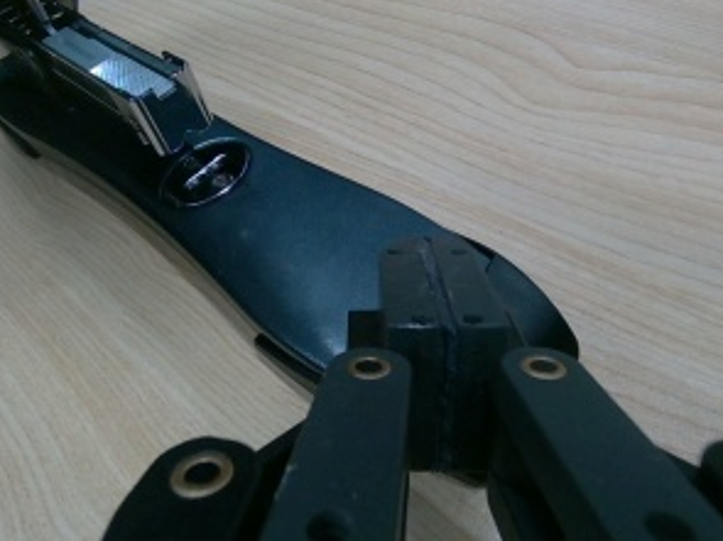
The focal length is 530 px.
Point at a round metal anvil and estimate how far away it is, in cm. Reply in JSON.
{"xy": [204, 172], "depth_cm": 14.9}
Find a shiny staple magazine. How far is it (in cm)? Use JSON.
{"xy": [121, 84], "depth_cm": 13.6}
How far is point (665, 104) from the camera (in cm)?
16.7
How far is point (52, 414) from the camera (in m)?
0.13
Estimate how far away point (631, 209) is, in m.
0.14
